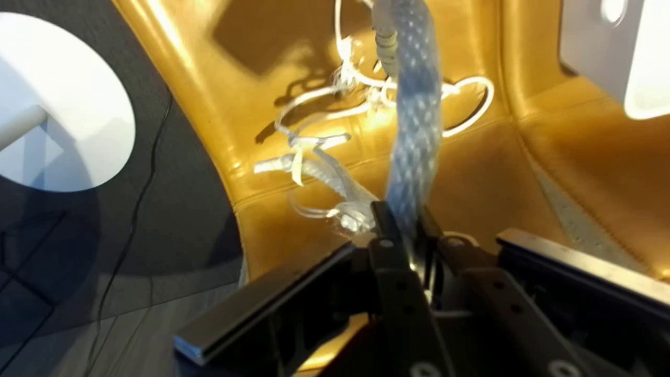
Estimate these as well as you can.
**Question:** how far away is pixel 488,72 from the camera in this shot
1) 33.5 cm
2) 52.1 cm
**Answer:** 2

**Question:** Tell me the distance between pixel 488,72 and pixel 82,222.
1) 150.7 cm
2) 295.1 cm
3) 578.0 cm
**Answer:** 1

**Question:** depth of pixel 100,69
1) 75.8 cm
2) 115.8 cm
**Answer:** 2

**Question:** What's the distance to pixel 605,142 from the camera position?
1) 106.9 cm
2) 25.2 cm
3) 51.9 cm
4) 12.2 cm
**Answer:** 3

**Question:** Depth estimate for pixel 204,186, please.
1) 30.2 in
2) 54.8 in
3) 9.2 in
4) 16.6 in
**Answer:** 2

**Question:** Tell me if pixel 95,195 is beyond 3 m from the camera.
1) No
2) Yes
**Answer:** 1

